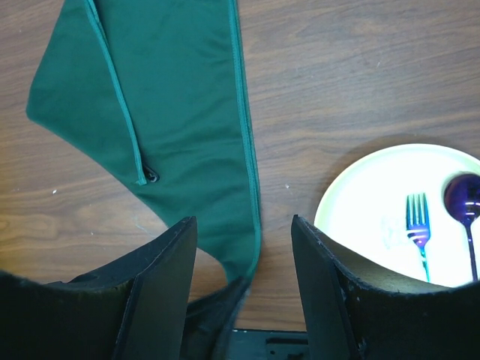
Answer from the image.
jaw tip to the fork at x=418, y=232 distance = 26.5 centimeters
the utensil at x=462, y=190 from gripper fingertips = 26.6 centimeters
